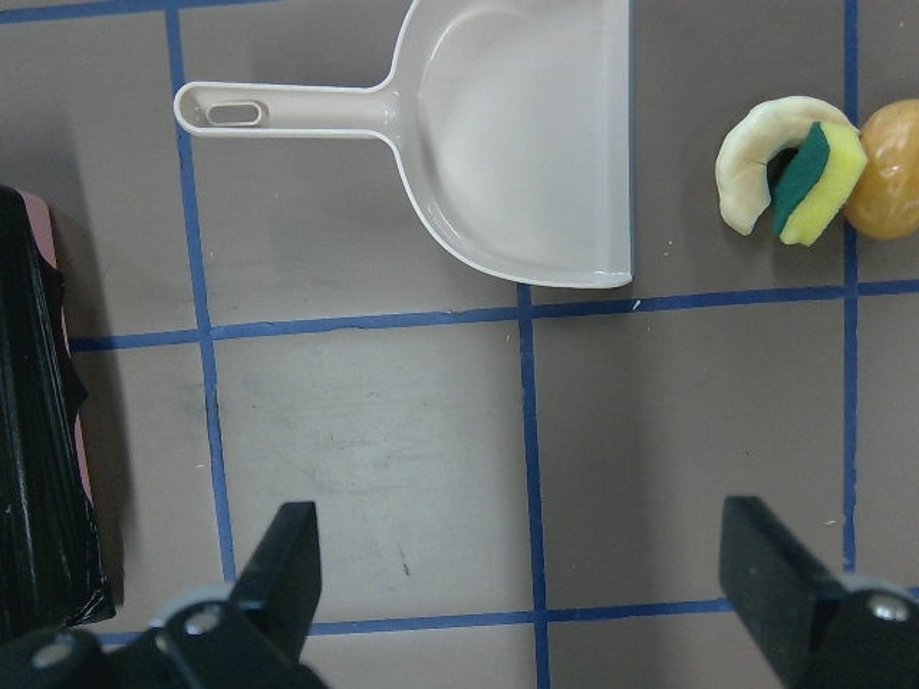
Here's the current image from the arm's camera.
Input: Suppose a hand presses on the camera-view left side of the dustpan handle at pixel (211,108) and shoves it sideways; will the dustpan handle at pixel (211,108) go toward the gripper or away from the gripper?
Output: Toward the gripper.
Input: Suppose the dustpan handle at pixel (211,108) and the yellow-and-green sponge at pixel (819,180) switched positions. On which side of the yellow-and-green sponge at pixel (819,180) would the dustpan handle at pixel (211,108) then be, left or right?
Output: Right.
